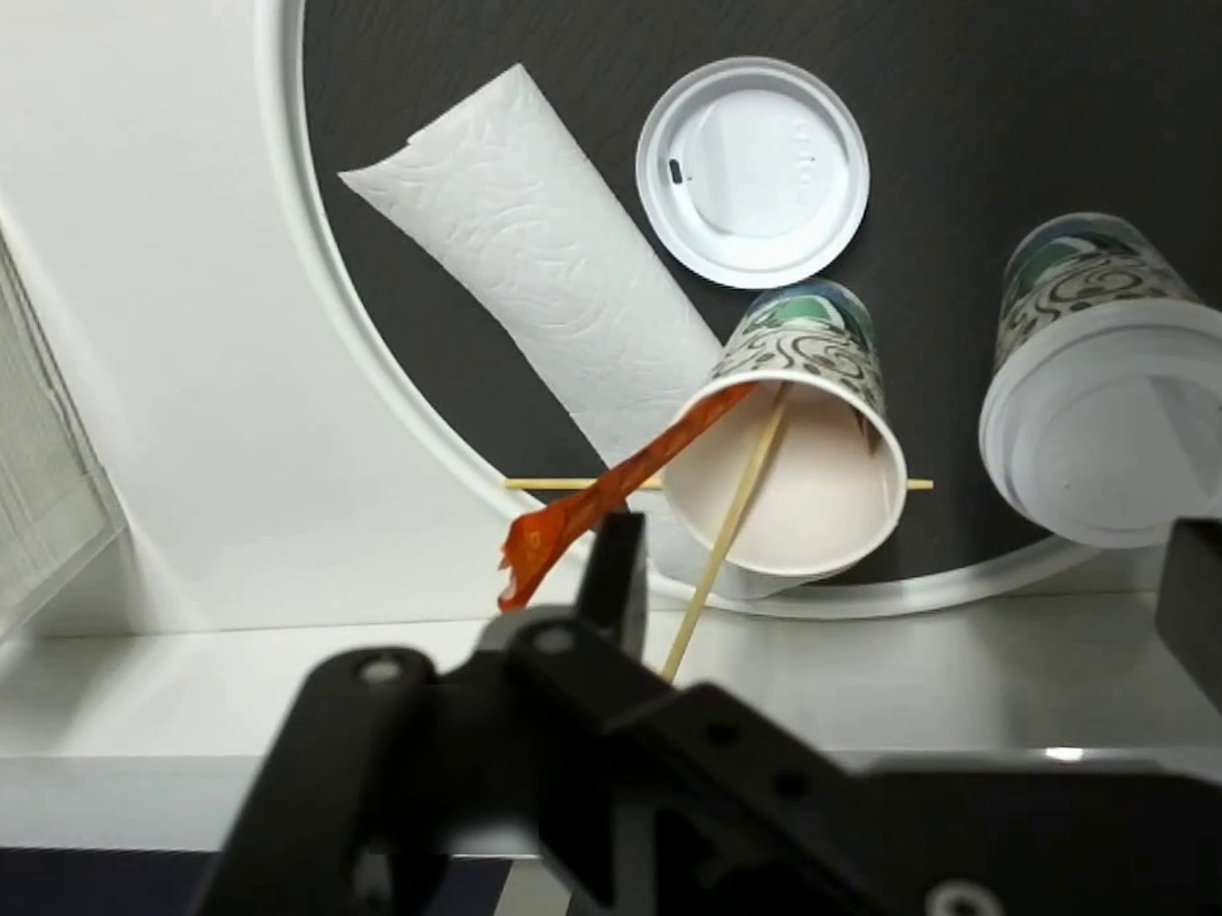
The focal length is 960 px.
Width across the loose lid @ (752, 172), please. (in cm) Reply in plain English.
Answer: The width across the loose lid @ (752, 172) works out to 9.2 cm.
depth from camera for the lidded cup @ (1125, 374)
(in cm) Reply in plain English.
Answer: In camera coordinates, the lidded cup @ (1125, 374) has a depth of 28.1 cm.
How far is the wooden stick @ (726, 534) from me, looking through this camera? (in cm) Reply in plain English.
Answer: The depth of the wooden stick @ (726, 534) is 35.9 cm.
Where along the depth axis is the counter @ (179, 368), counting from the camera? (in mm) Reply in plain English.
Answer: The depth of the counter @ (179, 368) is 506 mm.
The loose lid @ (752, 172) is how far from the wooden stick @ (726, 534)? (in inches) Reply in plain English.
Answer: The real-world distance between the wooden stick @ (726, 534) and the loose lid @ (752, 172) is approximately 5.8 in.
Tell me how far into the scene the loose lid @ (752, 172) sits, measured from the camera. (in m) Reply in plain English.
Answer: The camera is separated from the loose lid @ (752, 172) by 0.388 m.
